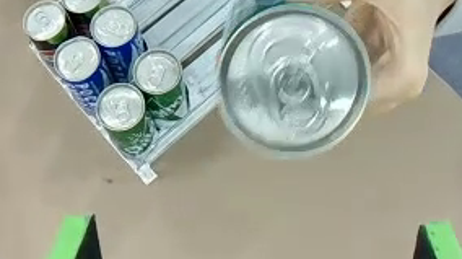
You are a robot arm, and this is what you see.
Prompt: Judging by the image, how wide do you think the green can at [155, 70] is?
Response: 4.4cm.

